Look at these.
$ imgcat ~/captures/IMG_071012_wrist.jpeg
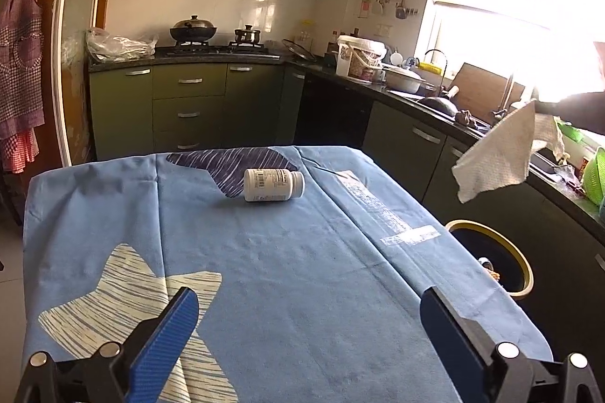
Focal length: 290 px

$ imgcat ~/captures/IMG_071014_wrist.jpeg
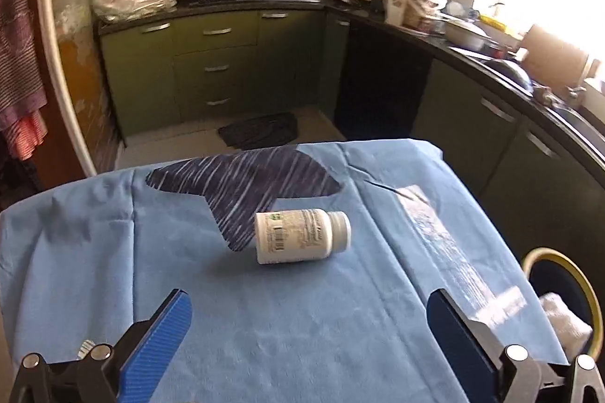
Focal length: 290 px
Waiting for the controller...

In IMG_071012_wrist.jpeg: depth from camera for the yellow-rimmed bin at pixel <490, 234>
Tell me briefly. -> 571 mm.
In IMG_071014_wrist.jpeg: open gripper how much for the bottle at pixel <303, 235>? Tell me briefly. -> Looks like 46 mm.
